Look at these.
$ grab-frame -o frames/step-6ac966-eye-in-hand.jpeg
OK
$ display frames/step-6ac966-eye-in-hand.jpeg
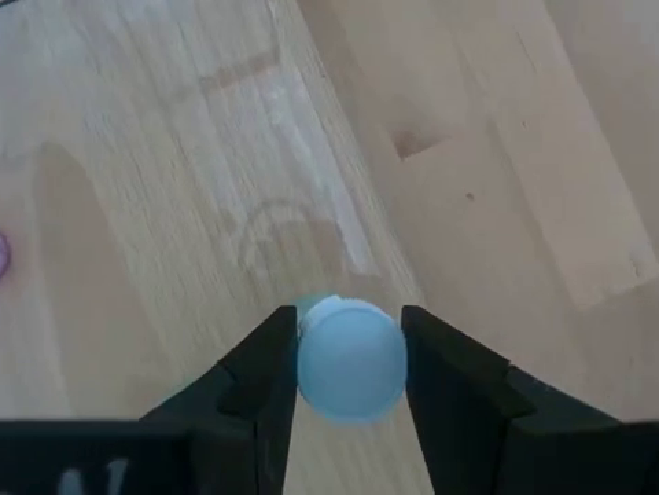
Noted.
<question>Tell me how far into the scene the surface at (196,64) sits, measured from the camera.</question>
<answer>16 cm</answer>
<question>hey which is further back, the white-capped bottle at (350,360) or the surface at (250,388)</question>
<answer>the white-capped bottle at (350,360)</answer>
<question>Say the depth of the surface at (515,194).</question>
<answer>21 cm</answer>
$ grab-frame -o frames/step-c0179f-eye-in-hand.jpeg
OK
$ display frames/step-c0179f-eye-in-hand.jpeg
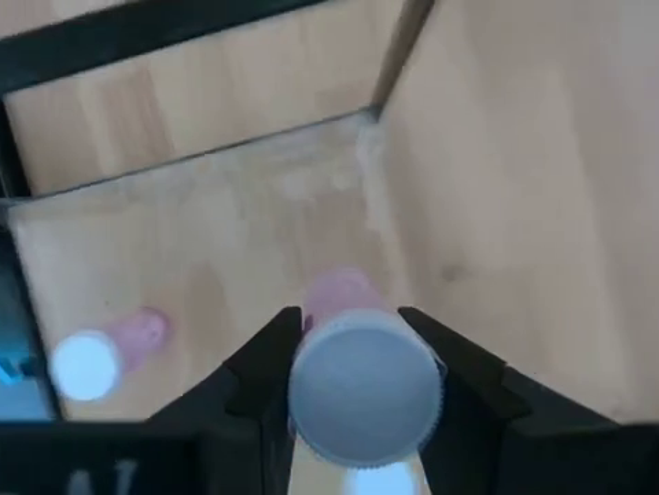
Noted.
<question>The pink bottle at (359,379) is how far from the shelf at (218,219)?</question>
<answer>17 cm</answer>
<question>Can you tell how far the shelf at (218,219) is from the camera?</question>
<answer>23 cm</answer>
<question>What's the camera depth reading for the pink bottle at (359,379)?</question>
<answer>8 cm</answer>
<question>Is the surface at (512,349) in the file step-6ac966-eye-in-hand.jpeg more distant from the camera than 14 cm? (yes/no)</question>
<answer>yes</answer>
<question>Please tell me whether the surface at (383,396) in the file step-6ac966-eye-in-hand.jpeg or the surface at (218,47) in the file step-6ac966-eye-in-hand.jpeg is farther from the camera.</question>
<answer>the surface at (218,47) in the file step-6ac966-eye-in-hand.jpeg</answer>
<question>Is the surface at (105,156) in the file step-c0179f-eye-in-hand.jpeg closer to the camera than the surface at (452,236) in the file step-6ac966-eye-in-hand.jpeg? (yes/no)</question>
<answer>no</answer>
